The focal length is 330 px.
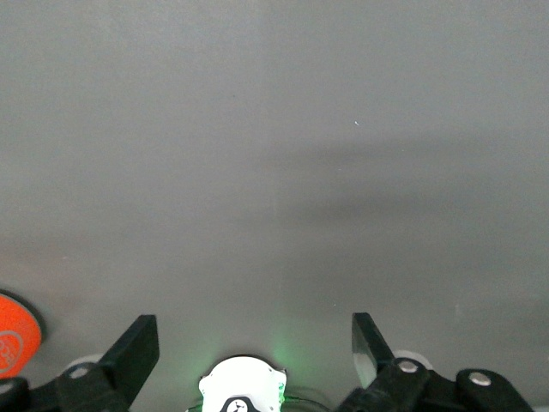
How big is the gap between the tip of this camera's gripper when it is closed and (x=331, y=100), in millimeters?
417

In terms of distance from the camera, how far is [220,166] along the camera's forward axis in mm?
534

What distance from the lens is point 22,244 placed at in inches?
22.41

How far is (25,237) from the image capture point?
22.22 inches

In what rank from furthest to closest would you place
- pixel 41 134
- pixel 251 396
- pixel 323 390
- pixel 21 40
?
pixel 323 390 > pixel 251 396 > pixel 41 134 > pixel 21 40

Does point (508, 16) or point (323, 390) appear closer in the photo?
point (508, 16)

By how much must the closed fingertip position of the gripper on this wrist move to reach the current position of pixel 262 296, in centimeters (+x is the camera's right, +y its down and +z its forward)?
(-1.9, 10.4, 47.3)

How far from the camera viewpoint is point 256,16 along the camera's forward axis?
453 millimetres

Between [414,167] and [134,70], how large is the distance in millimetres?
458

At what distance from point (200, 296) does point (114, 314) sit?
17.2 centimetres

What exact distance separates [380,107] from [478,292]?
43.0cm

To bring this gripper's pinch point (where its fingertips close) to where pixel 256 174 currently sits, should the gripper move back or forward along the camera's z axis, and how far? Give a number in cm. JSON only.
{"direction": "forward", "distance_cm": 37.7}

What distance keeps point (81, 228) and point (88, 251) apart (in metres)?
0.04

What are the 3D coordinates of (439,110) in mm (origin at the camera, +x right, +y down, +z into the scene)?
(254, -155, 515)

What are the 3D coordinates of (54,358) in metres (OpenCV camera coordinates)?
(-0.455, 0.304, 0.673)

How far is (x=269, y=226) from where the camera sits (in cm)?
57.9

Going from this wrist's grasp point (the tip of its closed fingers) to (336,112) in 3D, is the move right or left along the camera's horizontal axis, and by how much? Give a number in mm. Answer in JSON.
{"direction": "right", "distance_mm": 101}

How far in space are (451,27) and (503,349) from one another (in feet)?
2.19

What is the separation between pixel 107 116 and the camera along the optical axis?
0.49 metres

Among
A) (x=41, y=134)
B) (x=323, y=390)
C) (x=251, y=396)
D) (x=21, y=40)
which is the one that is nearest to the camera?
(x=21, y=40)

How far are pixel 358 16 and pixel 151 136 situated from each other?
0.35 meters

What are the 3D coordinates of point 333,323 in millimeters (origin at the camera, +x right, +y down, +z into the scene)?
(113, 229, 670)

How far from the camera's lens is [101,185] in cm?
53.6

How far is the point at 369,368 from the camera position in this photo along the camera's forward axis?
12.3 cm

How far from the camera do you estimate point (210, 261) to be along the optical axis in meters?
0.60

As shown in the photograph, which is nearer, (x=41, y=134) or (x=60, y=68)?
(x=60, y=68)

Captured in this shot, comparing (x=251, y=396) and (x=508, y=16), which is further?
(x=251, y=396)
